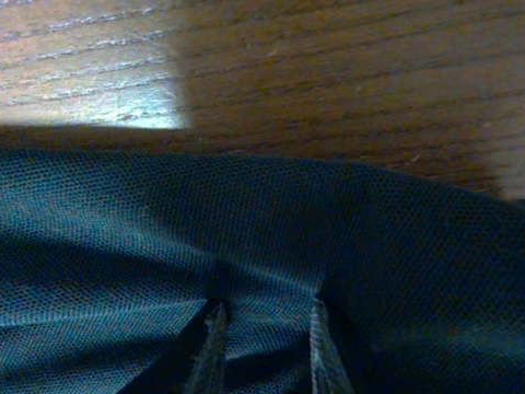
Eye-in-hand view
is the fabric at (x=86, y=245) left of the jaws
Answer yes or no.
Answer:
Yes
